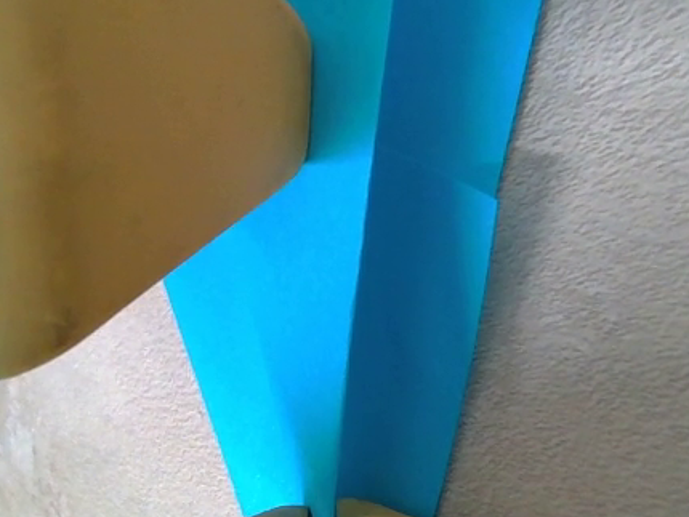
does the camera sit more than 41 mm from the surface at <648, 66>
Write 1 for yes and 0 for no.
1
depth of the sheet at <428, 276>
75 mm
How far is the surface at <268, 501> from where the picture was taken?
99 mm
